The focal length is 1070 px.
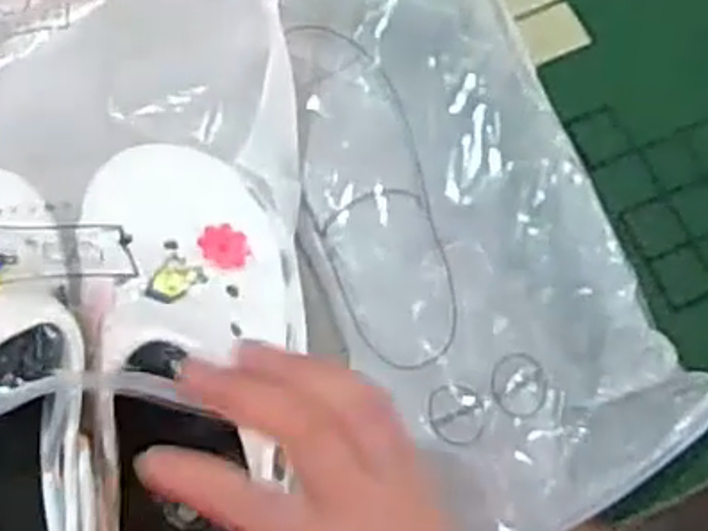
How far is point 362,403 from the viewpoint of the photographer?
39.0 centimetres

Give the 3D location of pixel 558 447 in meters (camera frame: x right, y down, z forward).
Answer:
(0.095, 0.088, 0.523)

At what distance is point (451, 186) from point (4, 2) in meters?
0.247

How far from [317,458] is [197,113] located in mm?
230

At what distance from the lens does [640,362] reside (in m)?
0.524

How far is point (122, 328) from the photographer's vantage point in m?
0.442

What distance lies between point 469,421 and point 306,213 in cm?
14.1

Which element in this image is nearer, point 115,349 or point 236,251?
point 115,349

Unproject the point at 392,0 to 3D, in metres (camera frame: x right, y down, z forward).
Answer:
(0.017, -0.133, 0.561)

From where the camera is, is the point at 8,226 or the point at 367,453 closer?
the point at 367,453

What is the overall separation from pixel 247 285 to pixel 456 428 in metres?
0.124

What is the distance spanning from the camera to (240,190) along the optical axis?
0.520m

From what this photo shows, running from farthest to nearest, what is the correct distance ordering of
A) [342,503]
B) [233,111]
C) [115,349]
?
1. [233,111]
2. [115,349]
3. [342,503]

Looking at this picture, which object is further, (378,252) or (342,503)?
(378,252)

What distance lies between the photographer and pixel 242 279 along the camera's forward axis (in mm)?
491

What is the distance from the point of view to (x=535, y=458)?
519 mm

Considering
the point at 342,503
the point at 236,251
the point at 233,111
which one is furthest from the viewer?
the point at 233,111

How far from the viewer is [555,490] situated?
20.50 inches

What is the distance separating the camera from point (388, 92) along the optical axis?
562mm

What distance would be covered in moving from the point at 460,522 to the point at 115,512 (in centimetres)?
16.8

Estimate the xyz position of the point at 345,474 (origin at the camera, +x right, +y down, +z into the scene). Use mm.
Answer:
(-4, 75, 382)

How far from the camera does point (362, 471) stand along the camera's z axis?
15.06 inches

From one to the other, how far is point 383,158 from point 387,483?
22.0 cm
